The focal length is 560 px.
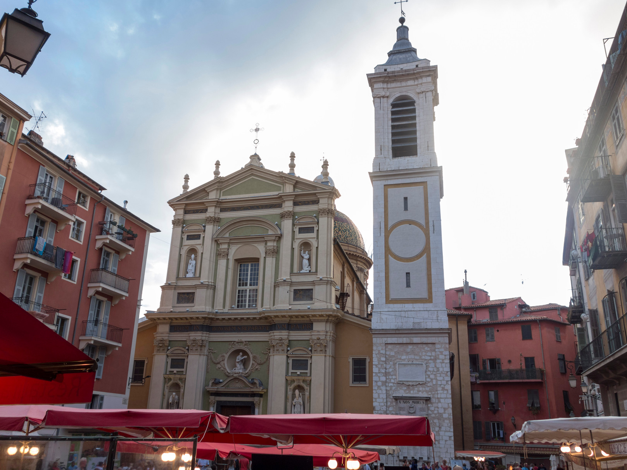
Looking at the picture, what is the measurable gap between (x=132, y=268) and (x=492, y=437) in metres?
26.5

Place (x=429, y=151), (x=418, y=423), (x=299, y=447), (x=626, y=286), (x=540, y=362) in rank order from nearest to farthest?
(x=418, y=423)
(x=299, y=447)
(x=626, y=286)
(x=429, y=151)
(x=540, y=362)

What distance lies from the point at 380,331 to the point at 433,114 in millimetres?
11759

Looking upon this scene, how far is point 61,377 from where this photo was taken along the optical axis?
217 inches

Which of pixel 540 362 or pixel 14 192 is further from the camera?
pixel 540 362

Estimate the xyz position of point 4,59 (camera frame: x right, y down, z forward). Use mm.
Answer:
(-3022, -1721, 5375)

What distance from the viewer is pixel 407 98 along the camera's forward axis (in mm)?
30074

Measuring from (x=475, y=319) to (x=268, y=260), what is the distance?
21933 mm

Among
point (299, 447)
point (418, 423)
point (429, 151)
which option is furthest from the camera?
point (429, 151)

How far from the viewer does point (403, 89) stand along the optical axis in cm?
3009

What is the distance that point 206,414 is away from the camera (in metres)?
10.2

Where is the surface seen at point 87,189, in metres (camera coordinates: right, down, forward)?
(-9.57, -1.92, 23.35)

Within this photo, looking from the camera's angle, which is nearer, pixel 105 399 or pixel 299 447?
pixel 299 447

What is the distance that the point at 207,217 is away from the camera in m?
30.5

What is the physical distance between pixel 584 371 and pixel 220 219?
18941mm

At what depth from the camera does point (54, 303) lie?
21.2 metres

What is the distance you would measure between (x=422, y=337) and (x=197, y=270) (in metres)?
12.3

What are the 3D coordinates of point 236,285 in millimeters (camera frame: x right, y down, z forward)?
(-4085, 2667, 29332)

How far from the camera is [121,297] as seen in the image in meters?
24.8

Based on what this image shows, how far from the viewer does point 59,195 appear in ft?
71.3

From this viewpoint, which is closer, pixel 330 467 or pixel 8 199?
pixel 330 467

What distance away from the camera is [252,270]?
29567mm

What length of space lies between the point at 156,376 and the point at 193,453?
2282 cm
